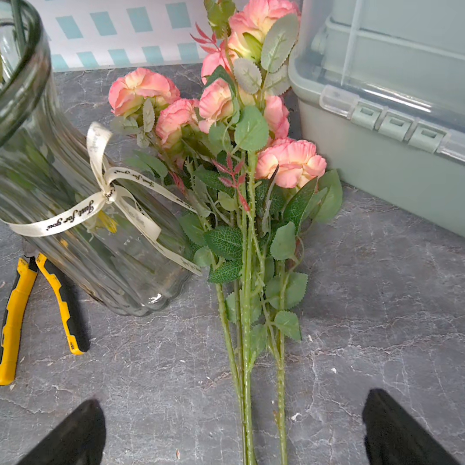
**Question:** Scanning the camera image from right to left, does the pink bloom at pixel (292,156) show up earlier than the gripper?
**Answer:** yes

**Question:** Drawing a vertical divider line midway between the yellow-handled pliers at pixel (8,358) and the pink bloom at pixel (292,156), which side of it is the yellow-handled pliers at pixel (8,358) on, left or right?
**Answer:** left

